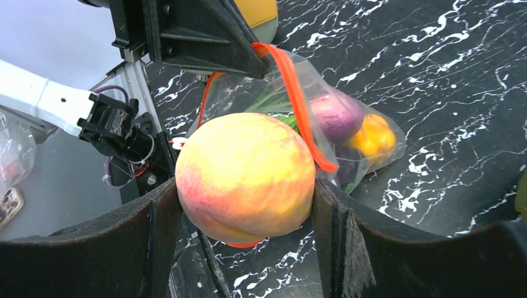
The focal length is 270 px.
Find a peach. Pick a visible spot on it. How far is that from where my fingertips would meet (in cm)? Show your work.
Where the fingertips would meet: at (248, 182), depth ≈ 14.9 cm
Peach: at (246, 164), depth ≈ 11.2 cm
Ahead = object depth − fingertip depth = 11.2 − 14.9 = -3.7 cm
Right of the fingertips ≈ 0.1 cm
Down from the fingertips ≈ -1.2 cm
Total distance = √(ahead² + right² + down²) = √((-3.7)² + 0.1² + (-1.2)²) = 3.9 cm
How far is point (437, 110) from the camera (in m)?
0.395
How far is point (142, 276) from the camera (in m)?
0.092
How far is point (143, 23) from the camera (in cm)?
19.3
